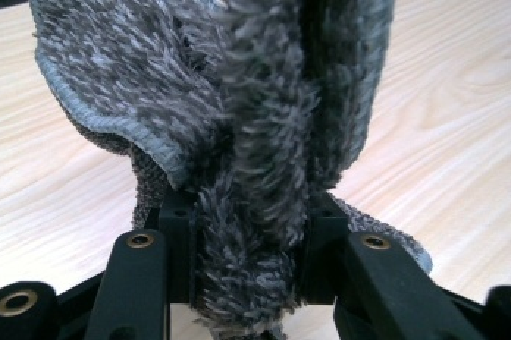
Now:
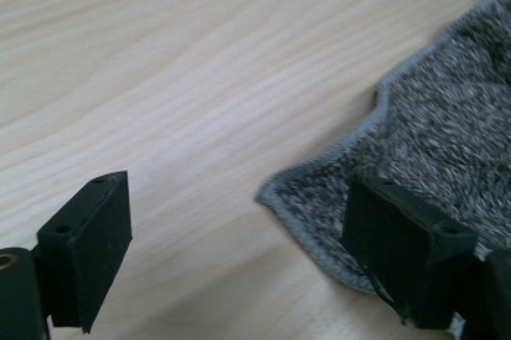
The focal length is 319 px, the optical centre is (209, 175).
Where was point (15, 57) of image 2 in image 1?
[20, 150]
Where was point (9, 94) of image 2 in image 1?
[14, 174]
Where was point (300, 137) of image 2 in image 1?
hidden
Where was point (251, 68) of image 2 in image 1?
hidden
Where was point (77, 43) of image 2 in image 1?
[62, 138]
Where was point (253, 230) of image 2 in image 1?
hidden
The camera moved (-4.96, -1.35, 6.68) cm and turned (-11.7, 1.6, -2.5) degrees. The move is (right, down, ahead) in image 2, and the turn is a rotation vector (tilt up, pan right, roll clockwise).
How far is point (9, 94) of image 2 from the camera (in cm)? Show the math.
Same point in image 1: (14, 174)
Lens distortion: small
With the camera's turn undone = (14, 174) rotated by (11.7, -1.6, 2.5) degrees = (-2, 98)
Parallax in x = -2 - 9 = -11 px
Pixels from centre = -2 - 209 = -211 px
Depth = (focal length × move right - pixels from centre × move ahead) / parallax = (319 × (-4.96) - (-211) × 6.68) / (-11) = (-1582.24 - (-1409.48)) / (-11) = -172.76 / (-11) = 15.7 cm
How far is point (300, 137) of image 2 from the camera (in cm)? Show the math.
Same point in image 1: hidden, so can't triangulate
Depth by eye ≈ 15.1 cm
